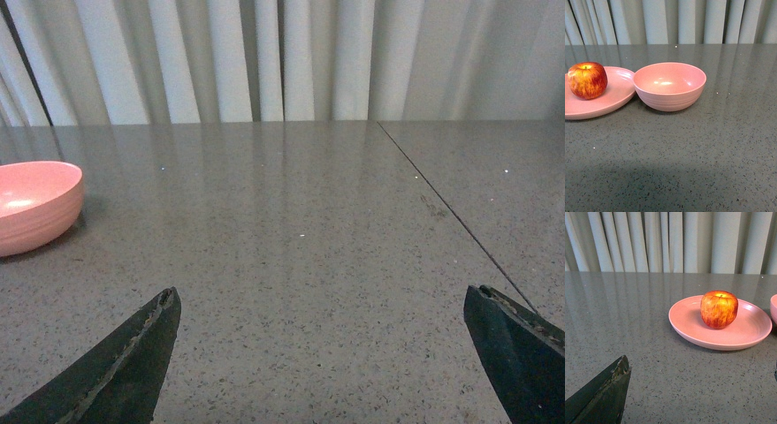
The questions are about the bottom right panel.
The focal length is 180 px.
Query: Is the apple located at (719, 309) to your left, gripper-wise?
Result: No
Query: Tell me the gap between the fingertips and the plate located at (688, 318).
Result: 10.6 inches in a straight line.
Query: Find the depth of the apple located at (719, 309).
Result: Roughly 11.9 inches.
